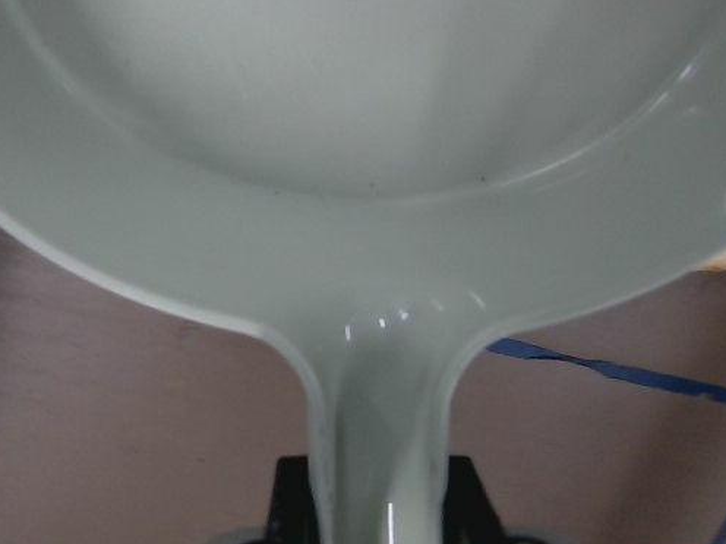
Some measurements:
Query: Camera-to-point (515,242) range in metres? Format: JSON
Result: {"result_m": 0.172}
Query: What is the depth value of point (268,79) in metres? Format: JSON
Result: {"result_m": 0.183}
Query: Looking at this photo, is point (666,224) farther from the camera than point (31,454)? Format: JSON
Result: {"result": false}
